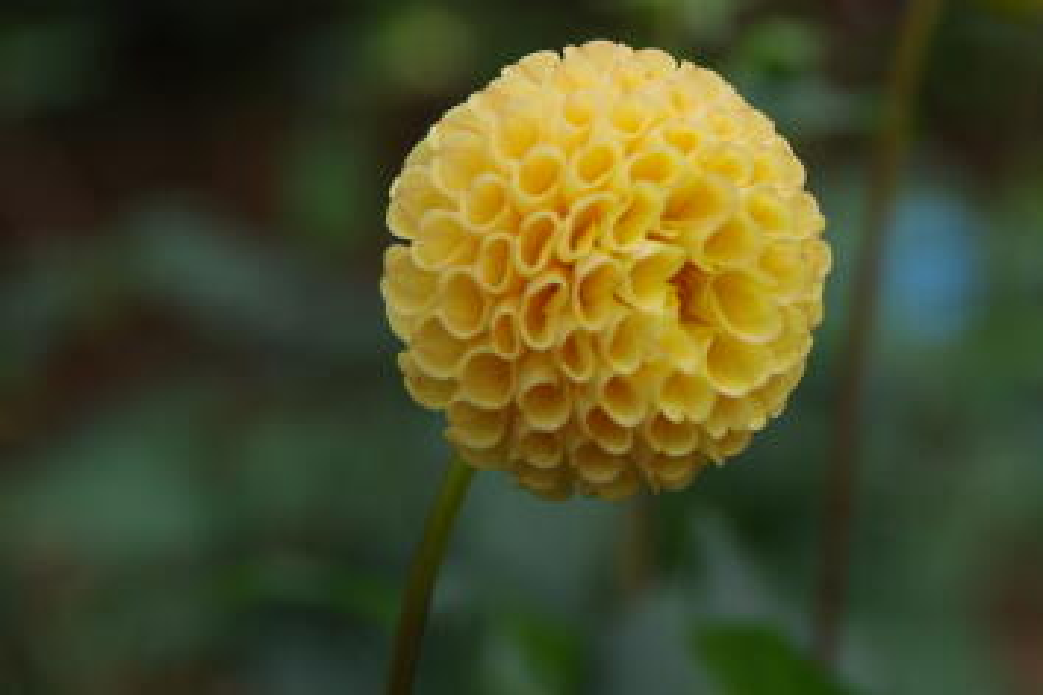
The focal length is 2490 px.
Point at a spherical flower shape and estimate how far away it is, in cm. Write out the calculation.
Position in the image: (602, 272)
Endpoints: (555, 496), (649, 54)
Apparent size = √((649 − 555)² + (496 − 54)²) = 452 px
True size ≈ 5.4 cm
Depth = focal length × true size ÷ apparent size = 2490 × 5.4 ÷ 452 = 29.7 cm
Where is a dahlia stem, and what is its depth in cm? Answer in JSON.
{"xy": [873, 266], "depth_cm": 39.7}
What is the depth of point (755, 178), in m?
0.300
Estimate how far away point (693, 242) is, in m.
0.297
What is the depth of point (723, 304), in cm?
30.1
